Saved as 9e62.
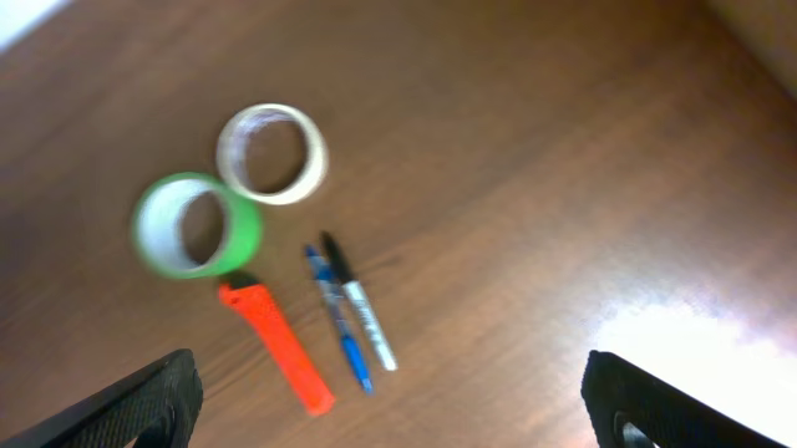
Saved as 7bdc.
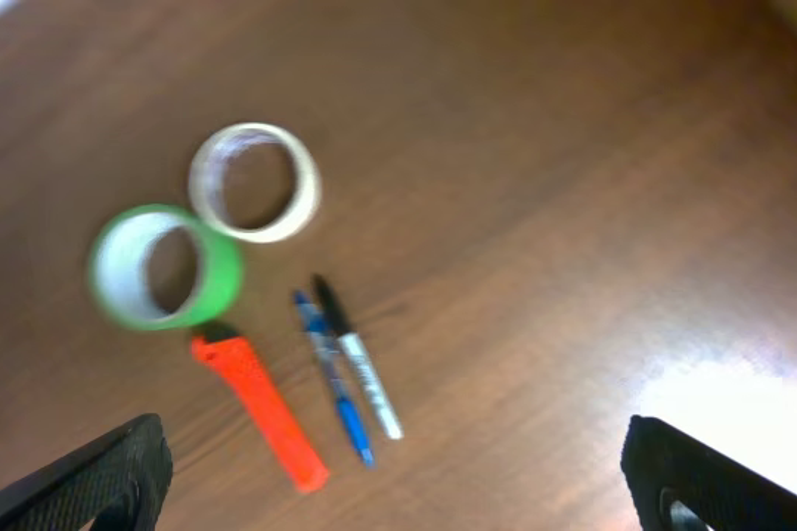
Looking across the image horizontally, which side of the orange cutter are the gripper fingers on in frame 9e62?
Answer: right
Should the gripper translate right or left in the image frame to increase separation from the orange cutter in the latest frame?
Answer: right
